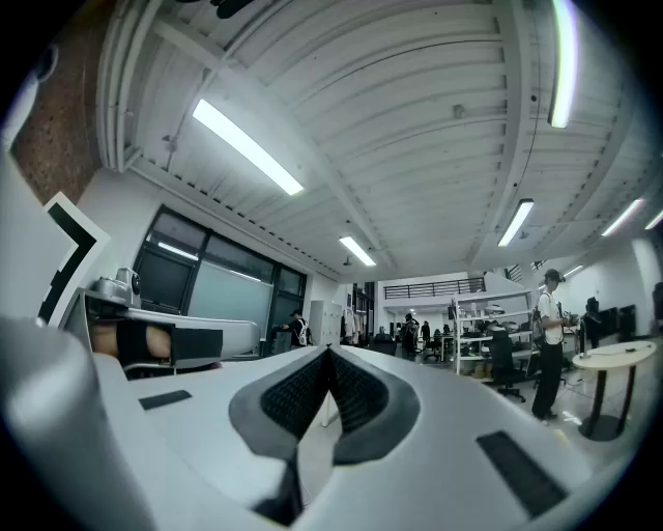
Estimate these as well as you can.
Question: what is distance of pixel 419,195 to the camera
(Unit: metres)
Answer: I'd estimate 1.72m.

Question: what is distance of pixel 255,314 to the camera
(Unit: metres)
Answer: I'd estimate 2.93m.

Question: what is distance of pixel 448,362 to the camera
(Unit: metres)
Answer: I'd estimate 3.25m.

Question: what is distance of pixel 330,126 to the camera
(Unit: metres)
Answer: I'd estimate 1.11m.

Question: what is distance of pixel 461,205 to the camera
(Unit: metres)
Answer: I'd estimate 1.71m.

